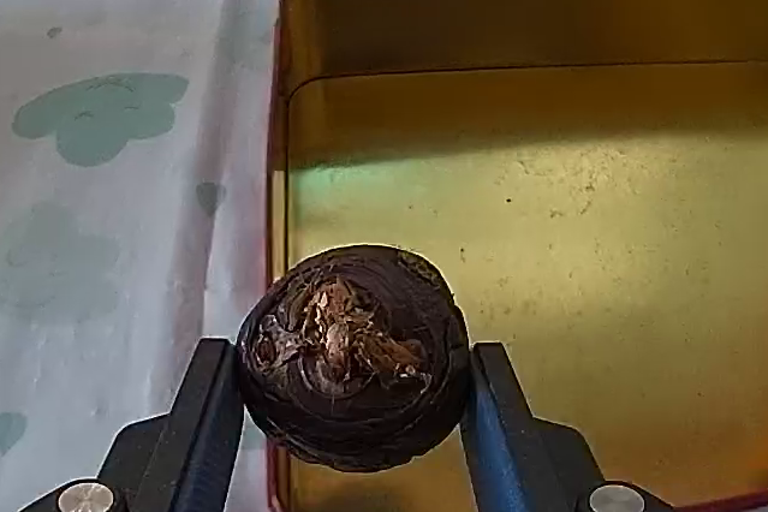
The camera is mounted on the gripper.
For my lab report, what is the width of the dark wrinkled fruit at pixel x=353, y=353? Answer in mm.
About 35 mm
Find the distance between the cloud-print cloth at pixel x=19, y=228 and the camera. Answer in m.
About 0.237 m
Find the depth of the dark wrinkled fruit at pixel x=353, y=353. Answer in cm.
About 10.5 cm
